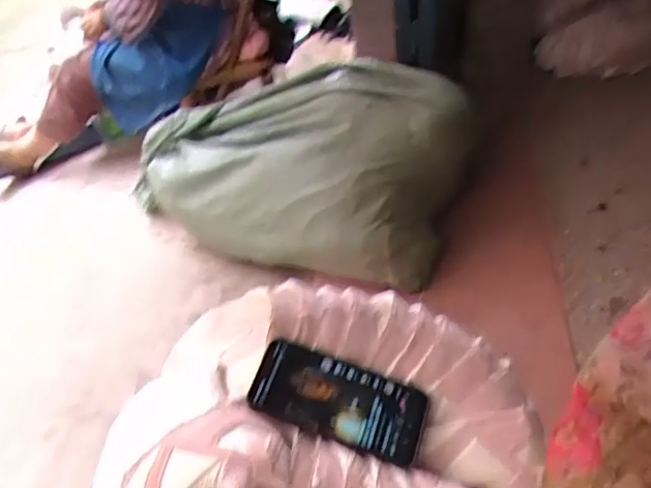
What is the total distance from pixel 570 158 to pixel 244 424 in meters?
1.258

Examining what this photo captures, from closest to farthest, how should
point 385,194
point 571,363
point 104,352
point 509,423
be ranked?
1. point 509,423
2. point 571,363
3. point 385,194
4. point 104,352

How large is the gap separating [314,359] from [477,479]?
0.635ft

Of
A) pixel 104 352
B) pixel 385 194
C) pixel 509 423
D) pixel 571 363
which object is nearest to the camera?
pixel 509 423

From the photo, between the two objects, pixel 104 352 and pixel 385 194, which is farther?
pixel 104 352

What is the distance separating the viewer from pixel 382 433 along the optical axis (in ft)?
1.792

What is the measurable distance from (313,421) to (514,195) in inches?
39.19

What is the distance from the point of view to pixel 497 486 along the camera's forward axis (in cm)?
56.0

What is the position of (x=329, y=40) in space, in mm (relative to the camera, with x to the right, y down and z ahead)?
(18, -880, 2531)

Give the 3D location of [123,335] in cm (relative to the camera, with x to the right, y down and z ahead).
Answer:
(-44.7, 20.3, 130.1)

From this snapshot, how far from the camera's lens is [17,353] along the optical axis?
123.4 cm

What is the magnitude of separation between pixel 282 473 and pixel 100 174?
1679 millimetres

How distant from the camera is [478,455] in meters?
0.561

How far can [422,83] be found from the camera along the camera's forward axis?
4.115 feet

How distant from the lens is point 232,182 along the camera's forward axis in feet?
3.994

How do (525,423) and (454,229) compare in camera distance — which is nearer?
(525,423)

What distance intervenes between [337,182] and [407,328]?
0.589 meters

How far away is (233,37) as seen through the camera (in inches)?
64.17

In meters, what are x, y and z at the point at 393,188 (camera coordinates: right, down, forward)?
(0.136, -0.110, 1.160)

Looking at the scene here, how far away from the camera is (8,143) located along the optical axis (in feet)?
5.999

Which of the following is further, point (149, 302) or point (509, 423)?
point (149, 302)

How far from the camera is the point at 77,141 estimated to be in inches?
74.63

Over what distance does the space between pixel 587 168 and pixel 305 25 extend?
5.561 ft
